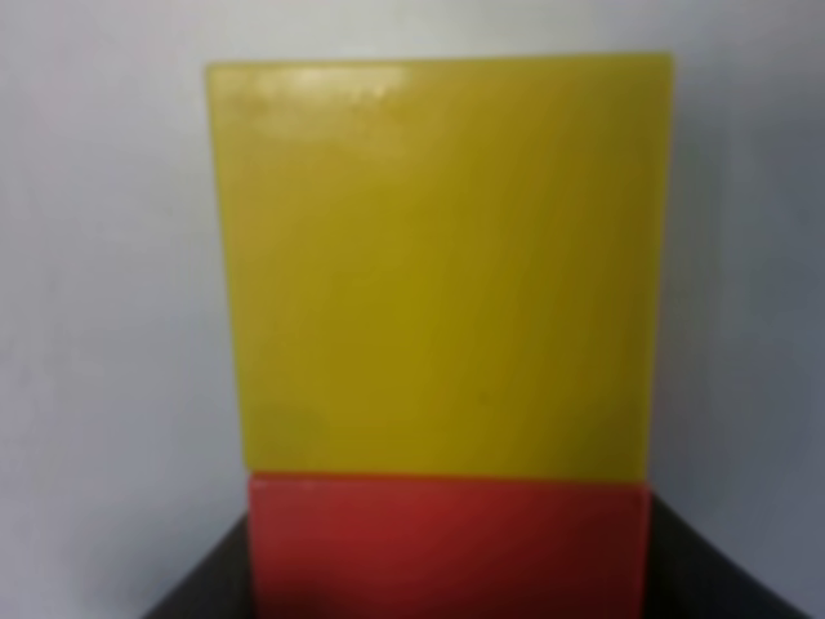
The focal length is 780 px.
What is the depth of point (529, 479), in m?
0.095
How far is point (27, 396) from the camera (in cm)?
12.9
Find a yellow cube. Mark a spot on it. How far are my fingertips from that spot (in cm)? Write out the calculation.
Where the fingertips would meet: at (431, 506), depth ~ 12.0 cm
Yellow cube: at (442, 225), depth ~ 8.6 cm
Forward = object depth - fingertip depth = 8.6 - 12.0 = -3.4 cm
Right of the fingertips ~ 0.1 cm
Down from the fingertips ~ -3.9 cm
Straight-line distance = sqrt(forward**2 + right**2 + down**2) = sqrt((-3.4)**2 + 0.1**2 + (-3.9)**2) = 5.2 cm
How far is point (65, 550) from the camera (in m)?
0.137
